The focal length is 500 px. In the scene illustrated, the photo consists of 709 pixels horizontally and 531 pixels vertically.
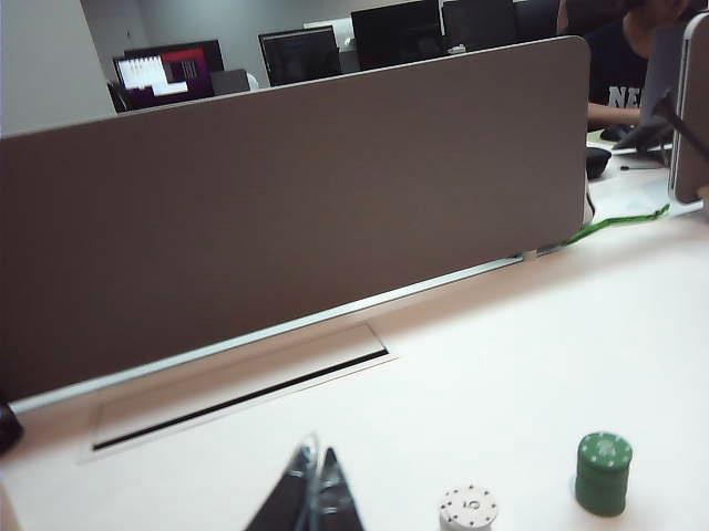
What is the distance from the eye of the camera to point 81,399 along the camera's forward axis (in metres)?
0.683

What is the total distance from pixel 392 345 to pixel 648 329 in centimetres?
32.1

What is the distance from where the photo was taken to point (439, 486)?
45.9cm

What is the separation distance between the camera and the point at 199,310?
27.42 inches

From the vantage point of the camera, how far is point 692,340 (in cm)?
59.6

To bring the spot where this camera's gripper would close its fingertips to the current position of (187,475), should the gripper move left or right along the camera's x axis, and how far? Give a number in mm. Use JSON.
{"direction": "left", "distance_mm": 173}

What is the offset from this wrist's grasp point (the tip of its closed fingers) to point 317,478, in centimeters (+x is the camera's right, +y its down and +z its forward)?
(-3.6, 16.8, 39.4)

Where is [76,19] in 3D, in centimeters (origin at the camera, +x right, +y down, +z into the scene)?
(-122.6, -105.9, 215.1)

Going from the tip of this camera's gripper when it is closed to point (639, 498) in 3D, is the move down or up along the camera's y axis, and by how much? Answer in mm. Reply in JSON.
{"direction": "down", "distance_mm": 154}

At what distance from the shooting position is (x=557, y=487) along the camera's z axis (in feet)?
1.442

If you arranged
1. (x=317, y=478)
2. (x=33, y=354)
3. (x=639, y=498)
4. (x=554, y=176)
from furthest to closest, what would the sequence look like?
(x=554, y=176) > (x=33, y=354) > (x=317, y=478) > (x=639, y=498)

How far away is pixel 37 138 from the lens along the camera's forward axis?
1.843ft

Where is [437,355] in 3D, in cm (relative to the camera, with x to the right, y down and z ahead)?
(9.4, 11.5, 64.8)

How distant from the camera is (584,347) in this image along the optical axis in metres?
0.614

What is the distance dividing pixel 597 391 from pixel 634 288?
0.250 metres

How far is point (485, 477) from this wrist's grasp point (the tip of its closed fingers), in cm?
41.5

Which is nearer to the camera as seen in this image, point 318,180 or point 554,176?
point 318,180

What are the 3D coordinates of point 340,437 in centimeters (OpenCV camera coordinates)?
(-2.5, 18.3, 53.9)

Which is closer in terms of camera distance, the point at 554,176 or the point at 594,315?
the point at 594,315

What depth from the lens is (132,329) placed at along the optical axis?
67.6 cm

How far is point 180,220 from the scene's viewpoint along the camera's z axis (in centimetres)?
64.3

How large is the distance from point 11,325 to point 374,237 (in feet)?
1.581

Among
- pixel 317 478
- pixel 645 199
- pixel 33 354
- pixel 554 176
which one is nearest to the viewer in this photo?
pixel 317 478

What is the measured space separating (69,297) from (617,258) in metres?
0.803

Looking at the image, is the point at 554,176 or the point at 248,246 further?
the point at 554,176

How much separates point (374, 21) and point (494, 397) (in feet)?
11.024

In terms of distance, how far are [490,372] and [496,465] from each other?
0.143m
